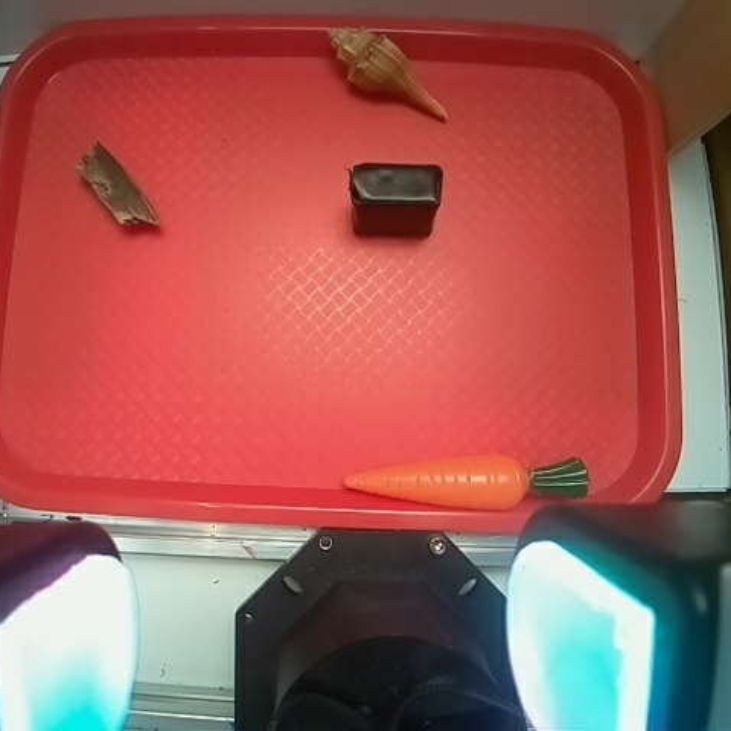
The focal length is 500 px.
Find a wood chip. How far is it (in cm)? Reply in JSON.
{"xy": [118, 186], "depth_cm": 29.6}
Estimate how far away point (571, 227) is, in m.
0.30
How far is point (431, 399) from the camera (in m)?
0.29
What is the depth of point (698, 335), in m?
0.30
